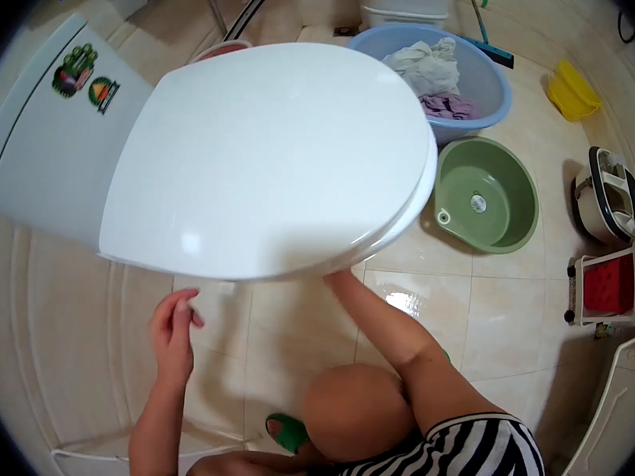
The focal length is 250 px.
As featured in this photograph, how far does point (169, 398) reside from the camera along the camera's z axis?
22.1cm

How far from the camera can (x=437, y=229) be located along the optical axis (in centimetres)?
60.0

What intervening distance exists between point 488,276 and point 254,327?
2.168ft

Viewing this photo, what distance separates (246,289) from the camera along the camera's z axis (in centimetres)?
64.5

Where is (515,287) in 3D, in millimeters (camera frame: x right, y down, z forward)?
(547, 137, 503)

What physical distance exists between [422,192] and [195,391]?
0.868 meters

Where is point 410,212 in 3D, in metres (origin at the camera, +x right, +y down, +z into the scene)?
(0.094, -0.026, 0.236)

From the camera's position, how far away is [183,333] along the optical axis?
24.3 centimetres

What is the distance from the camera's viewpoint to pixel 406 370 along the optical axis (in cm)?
32.7

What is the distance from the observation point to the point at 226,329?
64.2cm

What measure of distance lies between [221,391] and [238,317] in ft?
0.867

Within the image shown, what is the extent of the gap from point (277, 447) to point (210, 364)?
1.072 feet

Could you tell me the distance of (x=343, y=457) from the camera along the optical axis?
239 mm

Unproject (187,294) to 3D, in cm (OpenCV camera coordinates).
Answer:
(-16.0, 6.9, 26.5)

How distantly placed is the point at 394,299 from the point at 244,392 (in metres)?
0.509

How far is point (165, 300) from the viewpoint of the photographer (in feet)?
0.822

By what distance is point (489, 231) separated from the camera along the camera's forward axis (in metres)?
0.571

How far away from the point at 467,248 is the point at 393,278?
8.90 inches
